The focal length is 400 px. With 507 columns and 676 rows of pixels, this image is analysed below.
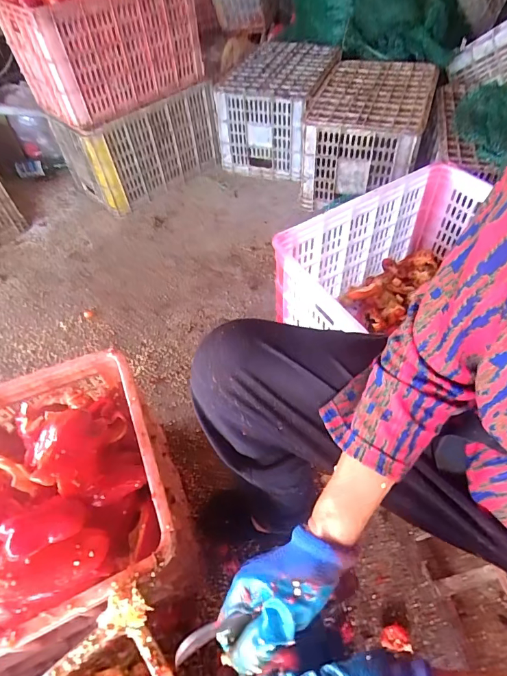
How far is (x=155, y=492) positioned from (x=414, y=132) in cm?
114.9

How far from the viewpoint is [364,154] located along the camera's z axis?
1.20 m

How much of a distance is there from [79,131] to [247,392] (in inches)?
45.14

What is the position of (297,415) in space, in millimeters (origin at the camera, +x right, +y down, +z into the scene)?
(46, 83, 422)

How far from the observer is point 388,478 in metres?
0.36

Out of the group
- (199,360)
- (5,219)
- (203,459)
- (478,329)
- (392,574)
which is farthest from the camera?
(5,219)

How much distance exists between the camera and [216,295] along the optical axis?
45.57 inches

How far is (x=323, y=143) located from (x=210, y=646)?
4.162ft

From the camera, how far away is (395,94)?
128.7 centimetres

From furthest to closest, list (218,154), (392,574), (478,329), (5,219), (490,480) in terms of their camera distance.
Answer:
(218,154) > (5,219) > (392,574) > (490,480) > (478,329)

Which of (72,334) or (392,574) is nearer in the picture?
(392,574)

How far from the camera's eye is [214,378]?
428 mm

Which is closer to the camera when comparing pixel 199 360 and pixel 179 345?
pixel 199 360

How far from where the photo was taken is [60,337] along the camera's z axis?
107.4cm

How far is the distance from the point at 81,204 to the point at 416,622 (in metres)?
1.54

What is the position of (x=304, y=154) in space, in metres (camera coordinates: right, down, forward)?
(0.165, -0.594, 1.281)

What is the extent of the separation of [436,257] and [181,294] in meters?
0.73

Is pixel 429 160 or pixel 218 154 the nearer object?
pixel 429 160

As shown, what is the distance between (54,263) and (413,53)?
1520 mm

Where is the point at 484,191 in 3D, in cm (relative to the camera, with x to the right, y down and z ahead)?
(54.7, -34.7, 93.8)

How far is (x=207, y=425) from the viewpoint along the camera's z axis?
1.670ft

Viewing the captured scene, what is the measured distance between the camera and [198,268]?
4.010 ft

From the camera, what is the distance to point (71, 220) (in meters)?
1.40
